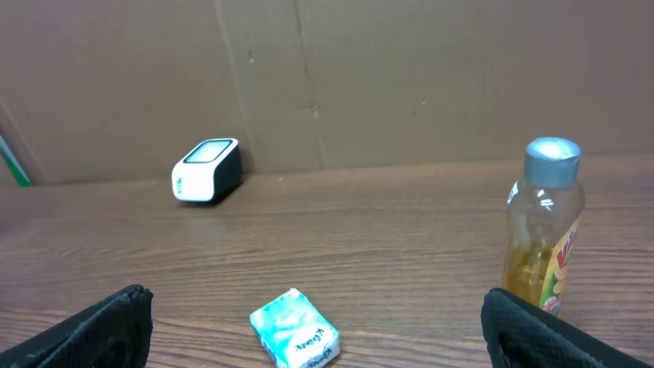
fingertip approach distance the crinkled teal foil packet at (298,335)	12.4 cm
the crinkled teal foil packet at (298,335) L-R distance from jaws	left 2.2 cm
